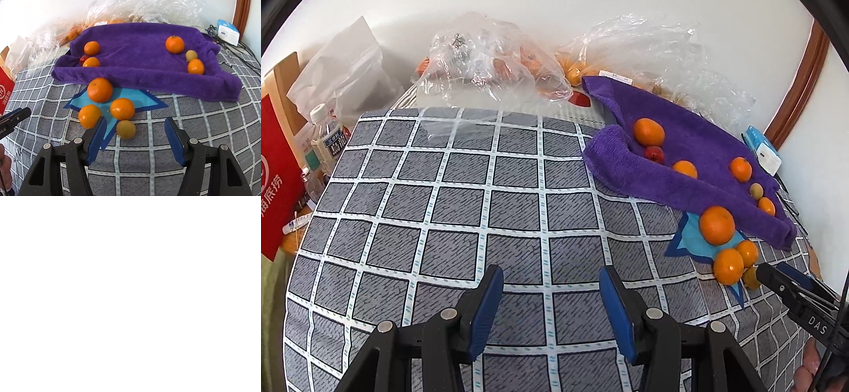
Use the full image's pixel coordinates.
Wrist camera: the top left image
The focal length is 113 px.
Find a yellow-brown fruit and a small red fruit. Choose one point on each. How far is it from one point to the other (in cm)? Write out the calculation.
Yellow-brown fruit: pixel (126, 129), depth ≈ 12.8 cm
Small red fruit: pixel (83, 59), depth ≈ 21.7 cm
Offset in the image plane ≈ 15.2 cm
Depth offset = 21.7 - 12.8 = 8.9 cm
Straight-line distance = sqrt(offset in the image plane^2 + depth offset^2) = sqrt(15.2^2 + 8.9^2) = 17.6 cm
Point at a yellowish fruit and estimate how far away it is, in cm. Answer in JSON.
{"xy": [191, 55], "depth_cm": 19.5}
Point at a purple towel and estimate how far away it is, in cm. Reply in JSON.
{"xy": [142, 53], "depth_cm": 23.6}
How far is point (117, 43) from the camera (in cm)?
27.4
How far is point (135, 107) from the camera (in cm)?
16.6
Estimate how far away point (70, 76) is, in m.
0.190
